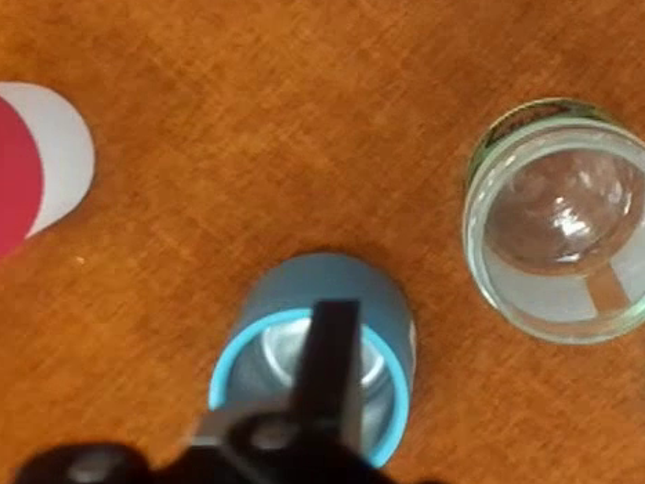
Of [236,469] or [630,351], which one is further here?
[630,351]

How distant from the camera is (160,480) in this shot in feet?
0.387

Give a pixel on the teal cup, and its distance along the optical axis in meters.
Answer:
(318, 281), 0.448 meters

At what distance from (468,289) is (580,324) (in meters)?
0.109

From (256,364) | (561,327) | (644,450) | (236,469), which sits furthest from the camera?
(644,450)

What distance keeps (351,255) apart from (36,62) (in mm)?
173

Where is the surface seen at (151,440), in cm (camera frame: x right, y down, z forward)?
(-8.5, 10.0, 53.4)

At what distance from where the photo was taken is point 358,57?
0.473 metres

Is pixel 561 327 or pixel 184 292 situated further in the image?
pixel 184 292

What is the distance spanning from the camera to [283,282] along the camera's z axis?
1.486 feet

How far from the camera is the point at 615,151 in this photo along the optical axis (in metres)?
0.371

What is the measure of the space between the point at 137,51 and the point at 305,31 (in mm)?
80

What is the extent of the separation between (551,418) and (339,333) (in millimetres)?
380

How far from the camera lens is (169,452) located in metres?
0.535

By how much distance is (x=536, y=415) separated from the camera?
0.501m

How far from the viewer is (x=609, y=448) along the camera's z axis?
1.638ft

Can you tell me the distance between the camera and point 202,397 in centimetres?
52.4

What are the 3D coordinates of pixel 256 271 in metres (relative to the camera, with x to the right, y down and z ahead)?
(-0.031, 0.014, 0.504)
